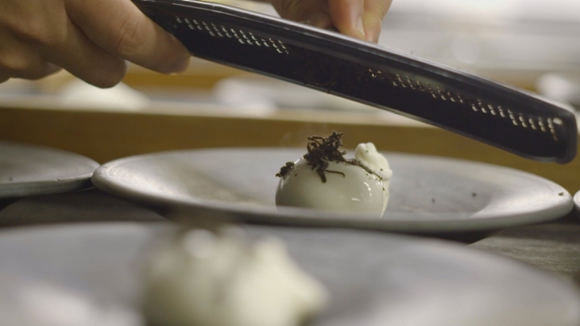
Give an estimate of the overall length of the white plate at (405, 212). Tell me briefly.
=> 23.5 centimeters.
What's the camera's distance to the white plate at (405, 212)? Tell me briefly.
=> The camera is 49.2 centimeters from the white plate at (405, 212).
